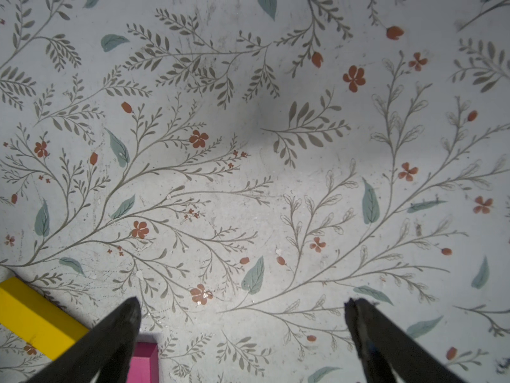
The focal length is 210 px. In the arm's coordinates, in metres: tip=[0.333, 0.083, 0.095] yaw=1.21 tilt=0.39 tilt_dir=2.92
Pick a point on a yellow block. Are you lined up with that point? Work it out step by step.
Yellow block: pixel (33, 318)
Going straight down, the gripper lands at: (256, 243)
Offset right in the picture: about -0.192 m
Offset up in the picture: about -0.062 m
Picture right, in the arm's axes = (cos(yaw), sin(yaw)) = (cos(1.21), sin(1.21)) = (0.353, 0.936)
Picture up, in the arm's axes = (-sin(yaw), cos(yaw)) = (-0.936, 0.353)
Move = offset right * picture right + offset up * picture up = -0.192 * (0.353, 0.936) + (-0.062) * (-0.936, 0.353) = (-0.010, -0.202) m
Target = tip + move = (0.333, 0.083) + (-0.010, -0.202) = (0.323, -0.119) m
Distance to move = sqrt((-0.010)^2 + (-0.202)^2) = 0.202 m
Lined up (within 0.02 m)? 0.202 >= 0.02, so no
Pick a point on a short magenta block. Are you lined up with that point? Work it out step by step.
Short magenta block: pixel (139, 363)
Going straight down, the gripper lands at: (256, 243)
Offset right in the picture: about -0.099 m
Offset up in the picture: about -0.097 m
Picture right, in the arm's axes = (cos(yaw), sin(yaw)) = (cos(1.21), sin(1.21)) = (0.353, 0.936)
Picture up, in the arm's axes = (-sin(yaw), cos(yaw)) = (-0.936, 0.353)
Move = offset right * picture right + offset up * picture up = -0.099 * (0.353, 0.936) + (-0.097) * (-0.936, 0.353) = (0.056, -0.127) m
Target = tip + move = (0.333, 0.083) + (0.056, -0.127) = (0.389, -0.044) m
Distance to move = sqrt(0.056^2 + (-0.127)^2) = 0.139 m
Lined up (within 0.02 m)? 0.139 >= 0.02, so no
